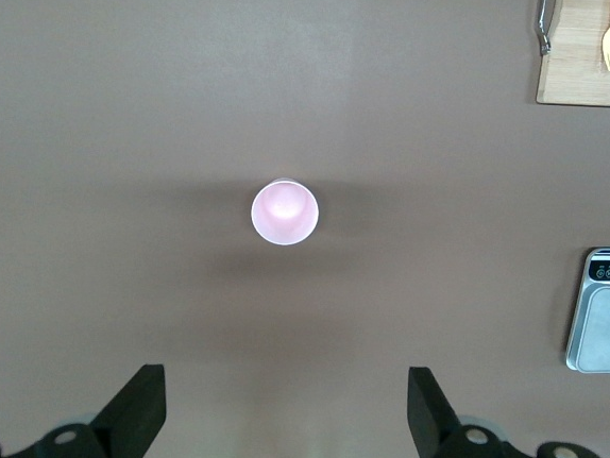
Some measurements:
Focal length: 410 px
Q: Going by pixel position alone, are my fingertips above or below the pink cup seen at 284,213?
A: below
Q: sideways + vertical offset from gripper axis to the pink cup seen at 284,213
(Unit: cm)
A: left 3.1 centimetres, up 3.8 centimetres
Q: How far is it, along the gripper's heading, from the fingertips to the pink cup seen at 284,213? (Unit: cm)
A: around 39.2 centimetres
